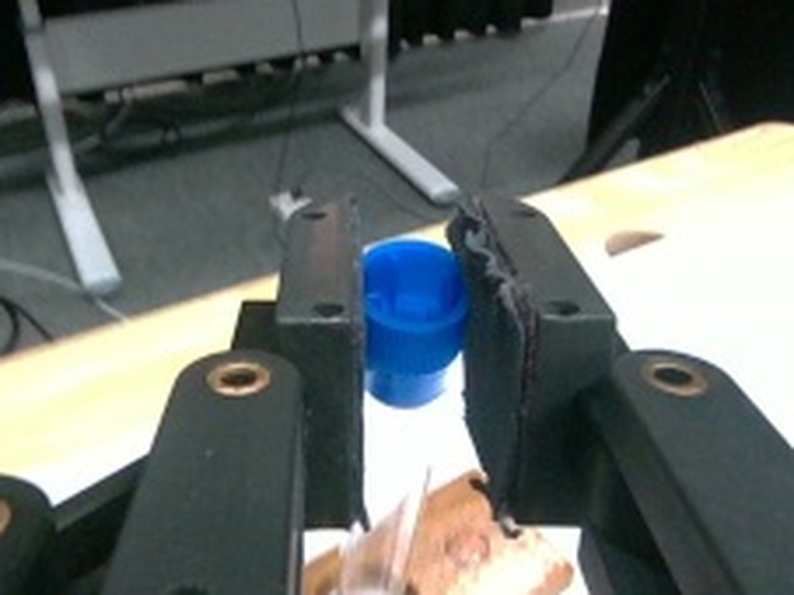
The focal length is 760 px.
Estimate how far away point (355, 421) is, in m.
0.079
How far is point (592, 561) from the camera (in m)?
0.074
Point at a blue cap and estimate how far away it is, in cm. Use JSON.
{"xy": [414, 278], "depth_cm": 9.2}
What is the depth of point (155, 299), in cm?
134.9
